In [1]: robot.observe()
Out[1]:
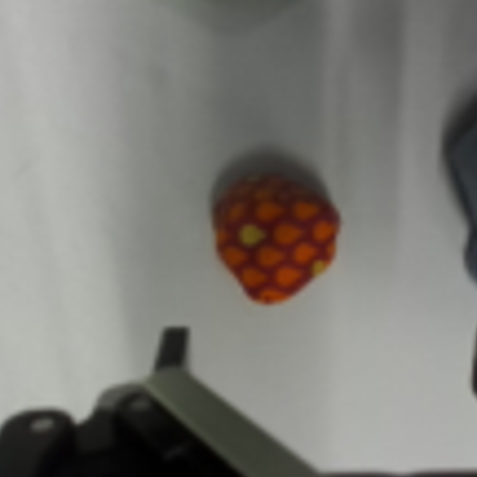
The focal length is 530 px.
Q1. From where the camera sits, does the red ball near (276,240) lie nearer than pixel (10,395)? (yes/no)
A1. yes

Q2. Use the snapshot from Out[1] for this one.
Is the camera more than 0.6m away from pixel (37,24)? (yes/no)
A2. no

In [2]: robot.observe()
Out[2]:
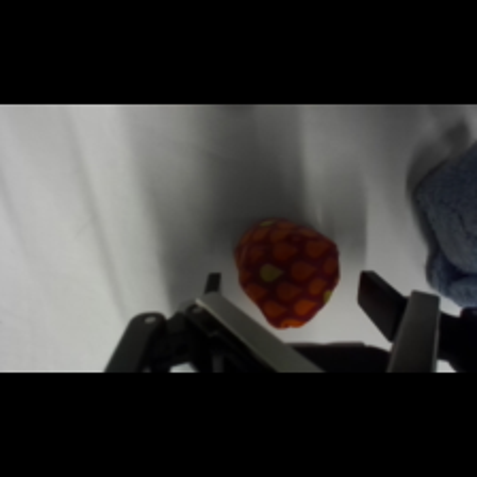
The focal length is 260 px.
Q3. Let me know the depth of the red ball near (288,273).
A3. 0.156m

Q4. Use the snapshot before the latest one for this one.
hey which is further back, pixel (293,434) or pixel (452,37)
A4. pixel (293,434)

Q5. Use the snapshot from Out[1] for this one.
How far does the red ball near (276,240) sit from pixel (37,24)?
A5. 0.170m

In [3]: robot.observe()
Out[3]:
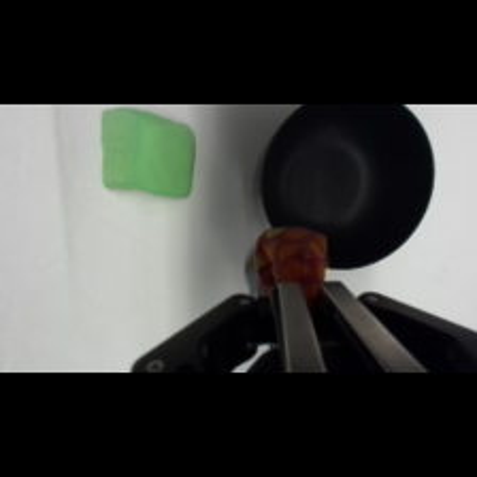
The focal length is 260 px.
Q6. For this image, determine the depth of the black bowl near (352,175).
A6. 0.311m

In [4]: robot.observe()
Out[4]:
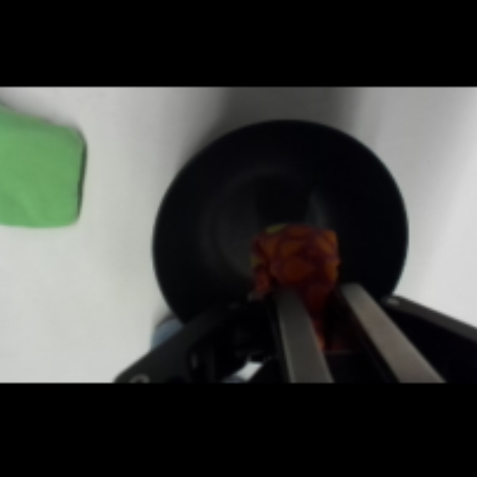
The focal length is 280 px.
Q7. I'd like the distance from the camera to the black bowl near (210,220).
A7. 0.237m

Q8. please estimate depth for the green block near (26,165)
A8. 0.193m

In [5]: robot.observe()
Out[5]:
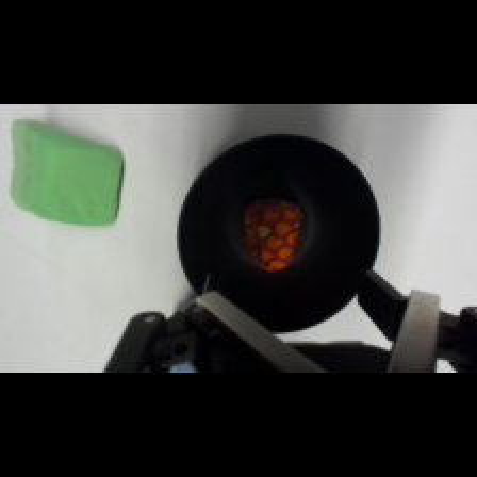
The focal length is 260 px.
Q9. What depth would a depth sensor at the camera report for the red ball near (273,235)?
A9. 0.247m

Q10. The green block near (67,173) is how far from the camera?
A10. 0.220m

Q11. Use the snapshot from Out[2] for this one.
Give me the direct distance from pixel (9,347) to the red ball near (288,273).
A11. 0.231m

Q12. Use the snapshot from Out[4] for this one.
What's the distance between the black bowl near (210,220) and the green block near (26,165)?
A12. 0.133m

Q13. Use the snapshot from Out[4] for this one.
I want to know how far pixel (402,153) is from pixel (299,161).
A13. 0.096m

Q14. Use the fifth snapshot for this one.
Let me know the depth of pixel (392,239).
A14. 0.294m

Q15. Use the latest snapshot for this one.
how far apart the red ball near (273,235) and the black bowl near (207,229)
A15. 0.065m

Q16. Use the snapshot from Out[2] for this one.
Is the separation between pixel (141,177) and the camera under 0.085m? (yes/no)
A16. no

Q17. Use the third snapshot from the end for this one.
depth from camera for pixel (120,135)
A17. 0.257m

